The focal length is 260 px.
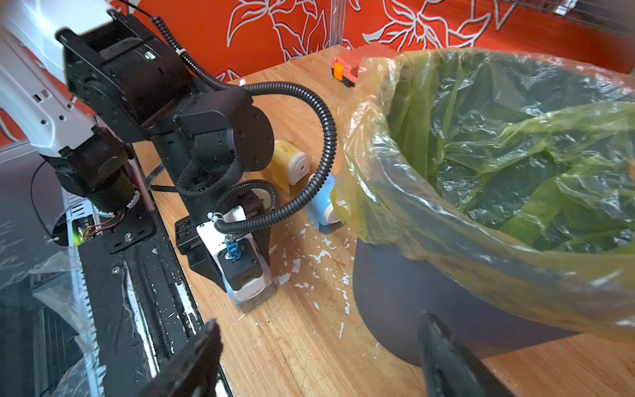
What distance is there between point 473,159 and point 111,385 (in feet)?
1.636

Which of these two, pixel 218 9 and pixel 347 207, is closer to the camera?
pixel 347 207

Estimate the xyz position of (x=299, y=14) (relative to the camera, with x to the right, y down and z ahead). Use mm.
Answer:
(-60, -561, 817)

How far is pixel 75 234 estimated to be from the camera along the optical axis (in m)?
0.445

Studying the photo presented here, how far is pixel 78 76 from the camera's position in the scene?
0.698ft

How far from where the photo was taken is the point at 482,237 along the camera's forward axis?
4.88 inches

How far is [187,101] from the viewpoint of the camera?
24.5 centimetres

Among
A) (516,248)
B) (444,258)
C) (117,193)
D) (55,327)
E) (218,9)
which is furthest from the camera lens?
(218,9)

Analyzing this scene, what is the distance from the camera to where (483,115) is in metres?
0.272

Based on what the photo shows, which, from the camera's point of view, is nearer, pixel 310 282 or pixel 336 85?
pixel 310 282

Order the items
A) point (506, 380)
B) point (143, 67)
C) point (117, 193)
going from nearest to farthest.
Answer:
point (143, 67) < point (506, 380) < point (117, 193)

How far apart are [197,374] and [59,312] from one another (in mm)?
445

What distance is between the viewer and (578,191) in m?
0.230

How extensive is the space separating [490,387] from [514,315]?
130mm

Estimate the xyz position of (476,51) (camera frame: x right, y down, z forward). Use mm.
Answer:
(152, -132, 240)

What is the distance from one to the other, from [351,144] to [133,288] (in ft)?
1.306

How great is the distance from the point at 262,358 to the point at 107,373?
188mm

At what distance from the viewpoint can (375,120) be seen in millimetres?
173

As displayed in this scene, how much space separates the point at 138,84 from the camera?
215 mm

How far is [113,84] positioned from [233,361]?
0.317 metres

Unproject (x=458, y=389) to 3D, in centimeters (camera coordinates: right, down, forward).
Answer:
(3.9, 4.9, 7.5)

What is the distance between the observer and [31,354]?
346 millimetres

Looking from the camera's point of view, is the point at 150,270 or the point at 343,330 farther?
the point at 150,270
